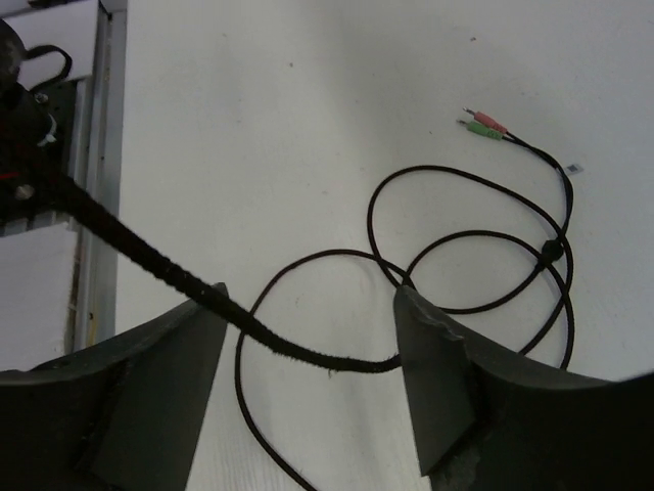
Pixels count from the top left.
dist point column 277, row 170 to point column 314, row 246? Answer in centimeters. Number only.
9.8
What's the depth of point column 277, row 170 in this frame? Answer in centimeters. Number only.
40.3
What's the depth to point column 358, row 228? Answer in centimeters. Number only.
36.0
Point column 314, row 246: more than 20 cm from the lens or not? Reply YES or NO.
YES
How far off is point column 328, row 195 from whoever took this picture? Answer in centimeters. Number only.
38.0
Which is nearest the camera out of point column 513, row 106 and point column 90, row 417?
point column 90, row 417
